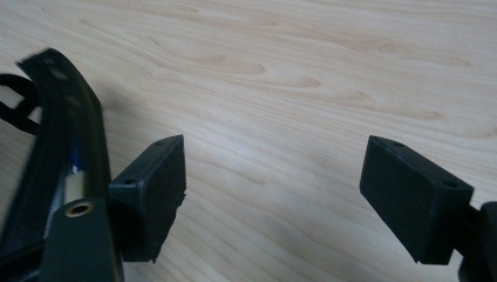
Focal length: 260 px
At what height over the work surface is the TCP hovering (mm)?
54 millimetres
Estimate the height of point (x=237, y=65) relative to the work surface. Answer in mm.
0 millimetres
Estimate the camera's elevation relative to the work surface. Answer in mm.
153 millimetres
